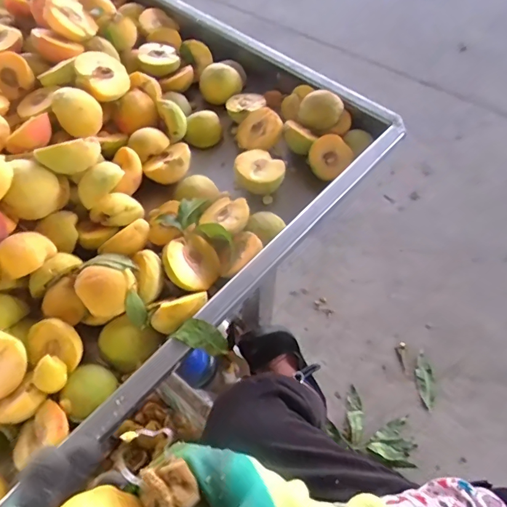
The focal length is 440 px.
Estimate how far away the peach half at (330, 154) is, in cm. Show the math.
Opposite edges: (343, 141), (312, 172)
Physical span ≈ 6.0 cm
Span in the image = √((343 - 312)² + (172 - 141)²) = 44 px
Distance from the camera = focal length · physical span / span in the image = 440 · 6.0 / 44 = 60.0 cm
